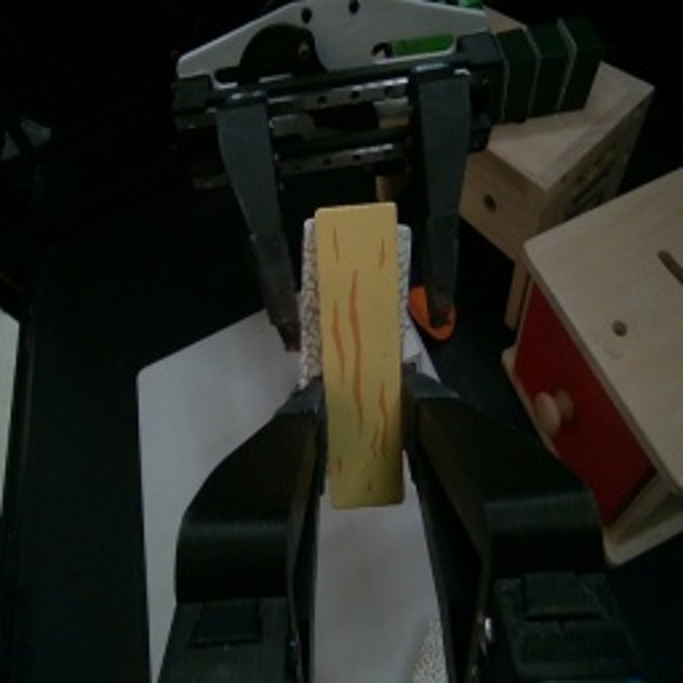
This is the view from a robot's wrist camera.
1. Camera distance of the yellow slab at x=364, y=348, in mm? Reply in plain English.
Measured from the camera, the yellow slab at x=364, y=348 is 131mm away.
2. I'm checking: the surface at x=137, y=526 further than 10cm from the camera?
yes
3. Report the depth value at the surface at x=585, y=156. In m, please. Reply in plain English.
The camera is separated from the surface at x=585, y=156 by 0.318m.
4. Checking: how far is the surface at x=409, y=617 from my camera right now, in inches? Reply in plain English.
The surface at x=409, y=617 lies at roughly 11.4in from the camera.
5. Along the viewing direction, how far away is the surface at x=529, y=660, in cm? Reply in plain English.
From where the picture was taken, the surface at x=529, y=660 is about 6.4cm away.
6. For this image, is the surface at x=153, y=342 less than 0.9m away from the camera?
yes
